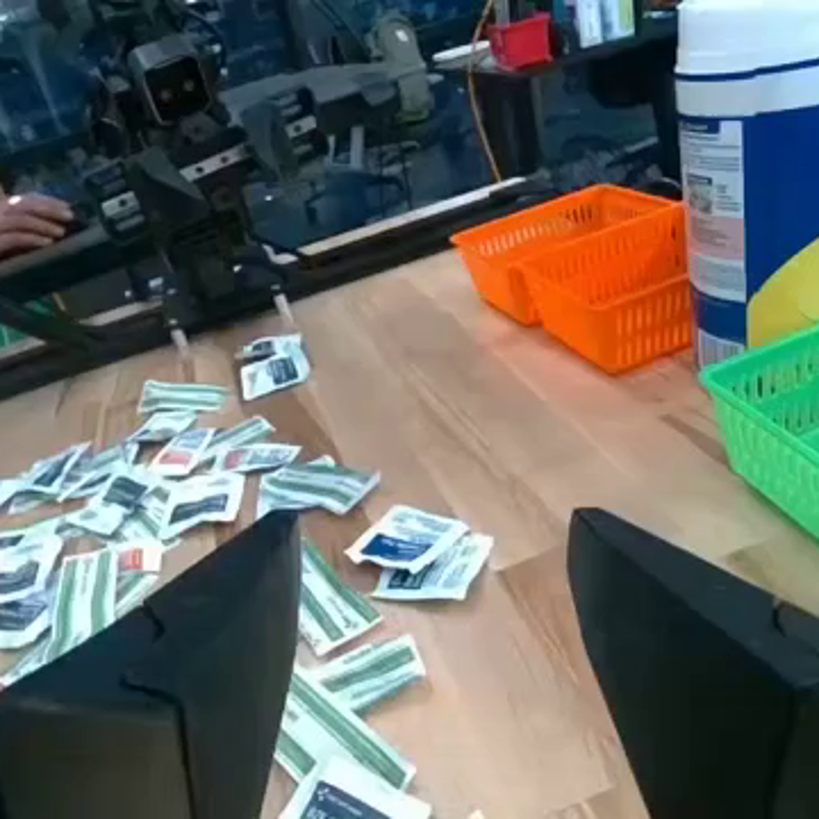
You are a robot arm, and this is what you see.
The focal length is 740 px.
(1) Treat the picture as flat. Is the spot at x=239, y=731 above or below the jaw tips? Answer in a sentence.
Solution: The spot at x=239, y=731 appears below the jaw tips in the picture.
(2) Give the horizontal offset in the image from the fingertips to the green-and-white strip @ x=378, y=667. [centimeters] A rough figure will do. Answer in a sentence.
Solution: The left-right offset of the green-and-white strip @ x=378, y=667 with respect to the end effector is 1 cm left.
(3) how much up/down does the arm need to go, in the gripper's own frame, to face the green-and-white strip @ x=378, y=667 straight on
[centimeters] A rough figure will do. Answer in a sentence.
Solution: The end-effector-frame vertical offset from the gripper line to the green-and-white strip @ x=378, y=667 comes out to 17 cm down.
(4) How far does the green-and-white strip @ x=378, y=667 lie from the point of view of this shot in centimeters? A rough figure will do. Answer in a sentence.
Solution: The distance from the camera to the green-and-white strip @ x=378, y=667 is 32 cm.
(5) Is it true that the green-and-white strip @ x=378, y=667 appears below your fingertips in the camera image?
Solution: Yes.
